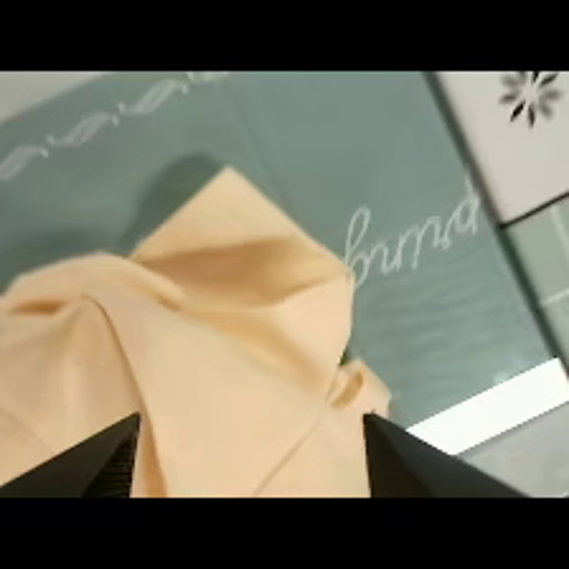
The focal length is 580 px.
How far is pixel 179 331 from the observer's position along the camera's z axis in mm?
290

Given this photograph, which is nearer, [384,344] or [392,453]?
[392,453]

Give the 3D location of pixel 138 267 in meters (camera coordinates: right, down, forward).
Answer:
(-0.055, -0.024, 0.293)

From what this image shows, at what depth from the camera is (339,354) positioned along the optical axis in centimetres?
31.4

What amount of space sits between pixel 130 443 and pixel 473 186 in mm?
241

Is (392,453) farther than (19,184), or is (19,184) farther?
(19,184)

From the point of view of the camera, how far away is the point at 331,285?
307mm

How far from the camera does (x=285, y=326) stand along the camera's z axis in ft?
0.985

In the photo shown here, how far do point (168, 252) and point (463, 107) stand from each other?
0.574 feet

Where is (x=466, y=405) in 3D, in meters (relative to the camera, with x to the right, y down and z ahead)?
(0.130, 0.053, 0.347)

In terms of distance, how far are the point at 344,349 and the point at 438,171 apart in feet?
0.359

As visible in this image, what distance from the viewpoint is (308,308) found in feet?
1.000

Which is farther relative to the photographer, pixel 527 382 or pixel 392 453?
pixel 527 382

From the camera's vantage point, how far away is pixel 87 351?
0.287 m

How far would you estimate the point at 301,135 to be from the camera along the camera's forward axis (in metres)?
0.308

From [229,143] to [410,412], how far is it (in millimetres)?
184

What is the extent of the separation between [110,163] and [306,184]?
0.102 meters

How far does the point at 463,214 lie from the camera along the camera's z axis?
32.4 centimetres

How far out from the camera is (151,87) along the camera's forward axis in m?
0.285

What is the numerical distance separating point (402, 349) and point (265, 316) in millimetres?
89

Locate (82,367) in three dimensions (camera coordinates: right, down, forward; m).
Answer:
(-0.081, 0.025, 0.288)
